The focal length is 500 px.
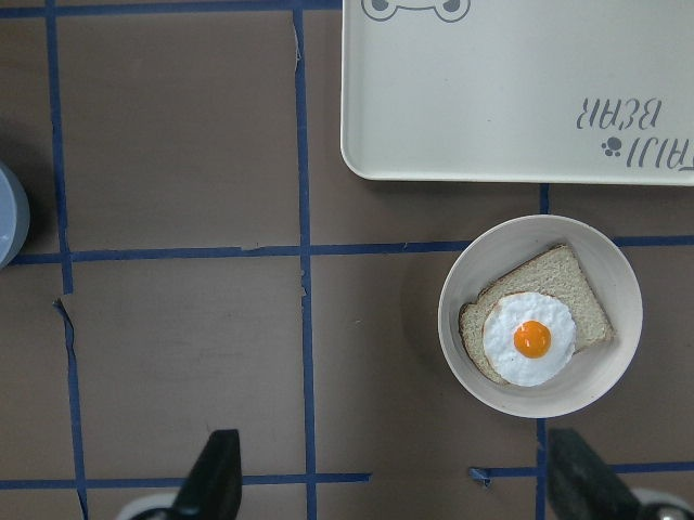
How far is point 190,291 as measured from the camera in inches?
19.83

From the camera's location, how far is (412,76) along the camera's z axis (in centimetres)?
48.8

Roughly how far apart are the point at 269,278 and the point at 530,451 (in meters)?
0.323

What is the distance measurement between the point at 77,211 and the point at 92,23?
0.599 ft

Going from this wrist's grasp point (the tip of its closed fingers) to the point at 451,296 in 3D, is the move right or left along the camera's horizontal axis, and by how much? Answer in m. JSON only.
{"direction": "right", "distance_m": 0.086}

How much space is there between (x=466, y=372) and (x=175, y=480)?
0.319 meters

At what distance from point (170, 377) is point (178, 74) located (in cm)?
30.1

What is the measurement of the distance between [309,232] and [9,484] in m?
0.408

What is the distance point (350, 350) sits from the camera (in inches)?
20.07

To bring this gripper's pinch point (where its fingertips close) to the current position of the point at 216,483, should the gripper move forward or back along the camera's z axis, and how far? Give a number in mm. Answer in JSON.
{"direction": "back", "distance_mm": 38}

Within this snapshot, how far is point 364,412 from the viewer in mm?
515

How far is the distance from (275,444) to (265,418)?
0.030 meters

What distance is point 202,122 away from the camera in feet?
1.612

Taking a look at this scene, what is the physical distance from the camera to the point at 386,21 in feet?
1.588

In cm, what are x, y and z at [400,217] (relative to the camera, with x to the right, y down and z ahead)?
(5.0, -4.5, 50.0)

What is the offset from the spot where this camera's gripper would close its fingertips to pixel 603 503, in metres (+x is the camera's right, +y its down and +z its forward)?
(0.044, -0.004, -0.049)

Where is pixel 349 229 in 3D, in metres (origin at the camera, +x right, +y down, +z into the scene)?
(0.000, -0.033, 0.500)

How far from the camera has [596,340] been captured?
0.493 m

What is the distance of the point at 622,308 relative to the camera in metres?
0.491

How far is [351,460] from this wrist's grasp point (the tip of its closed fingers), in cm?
38.8

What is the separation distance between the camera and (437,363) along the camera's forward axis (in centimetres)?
51.2

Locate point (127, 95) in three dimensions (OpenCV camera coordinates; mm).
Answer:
(-217, -162, 489)
